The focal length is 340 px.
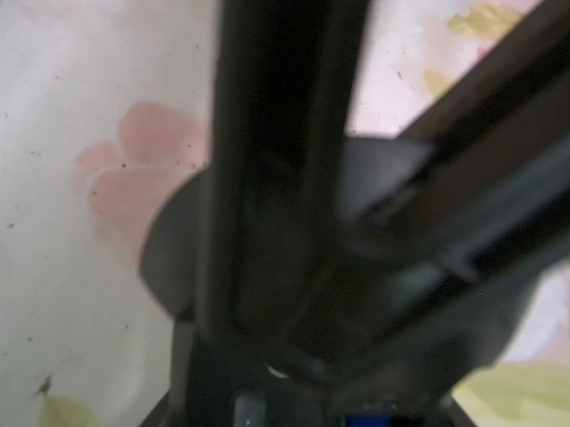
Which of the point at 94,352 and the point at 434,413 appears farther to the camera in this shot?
the point at 94,352

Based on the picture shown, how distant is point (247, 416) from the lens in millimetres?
69

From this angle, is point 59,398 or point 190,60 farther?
point 190,60

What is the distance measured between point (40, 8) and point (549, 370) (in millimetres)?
220

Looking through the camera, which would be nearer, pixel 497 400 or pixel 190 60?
pixel 497 400

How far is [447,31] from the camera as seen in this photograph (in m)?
0.143

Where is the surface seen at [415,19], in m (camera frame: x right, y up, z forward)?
(0.057, 0.079, 0.143)

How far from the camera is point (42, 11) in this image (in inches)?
5.24

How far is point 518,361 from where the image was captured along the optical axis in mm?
111

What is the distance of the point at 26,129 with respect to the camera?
12.1 centimetres

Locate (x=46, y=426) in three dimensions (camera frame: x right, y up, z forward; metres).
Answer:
(-0.066, -0.055, 0.100)

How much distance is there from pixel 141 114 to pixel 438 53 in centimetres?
12.1

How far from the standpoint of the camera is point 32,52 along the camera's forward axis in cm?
12.9

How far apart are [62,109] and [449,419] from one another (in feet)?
0.478

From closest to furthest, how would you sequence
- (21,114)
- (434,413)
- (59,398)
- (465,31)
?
1. (434,413)
2. (59,398)
3. (21,114)
4. (465,31)

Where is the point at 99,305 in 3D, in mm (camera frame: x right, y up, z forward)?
(-56, -26, 109)

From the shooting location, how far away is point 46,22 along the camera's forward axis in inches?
5.19

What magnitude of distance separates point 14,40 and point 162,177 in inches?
2.97

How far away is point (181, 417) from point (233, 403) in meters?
0.011

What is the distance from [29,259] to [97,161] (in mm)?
35

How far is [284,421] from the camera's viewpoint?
0.227ft

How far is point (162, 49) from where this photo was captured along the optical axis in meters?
0.132

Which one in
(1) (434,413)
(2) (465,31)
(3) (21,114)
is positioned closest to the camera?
(1) (434,413)
